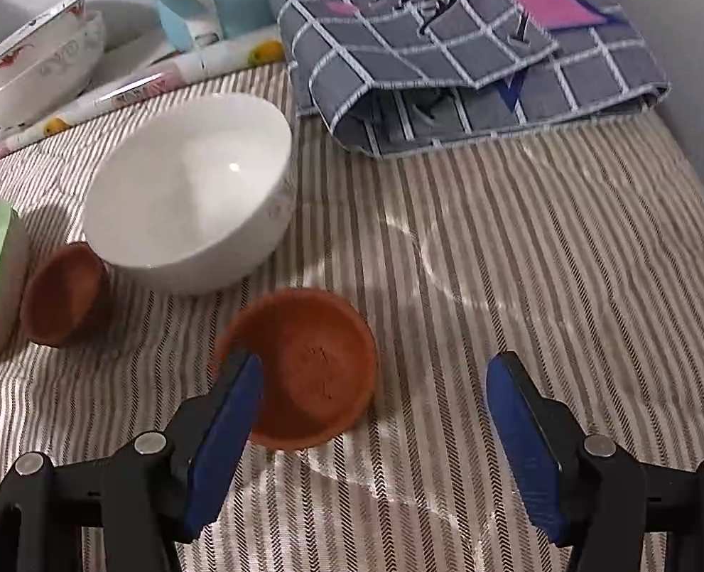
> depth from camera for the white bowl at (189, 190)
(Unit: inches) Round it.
~10 inches.
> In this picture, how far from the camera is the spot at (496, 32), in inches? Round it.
~10 inches.
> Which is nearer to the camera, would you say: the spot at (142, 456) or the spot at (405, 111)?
The spot at (142, 456).
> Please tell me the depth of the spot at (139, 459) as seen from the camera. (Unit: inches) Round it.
~3 inches.
